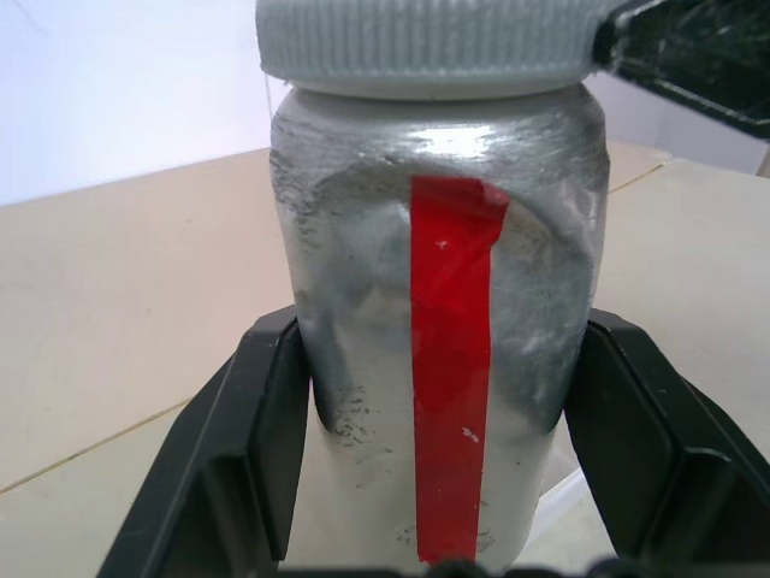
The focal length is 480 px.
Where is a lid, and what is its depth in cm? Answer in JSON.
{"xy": [375, 48], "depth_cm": 5.4}
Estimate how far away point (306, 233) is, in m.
0.07
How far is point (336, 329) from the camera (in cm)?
7.2
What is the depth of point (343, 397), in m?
0.08
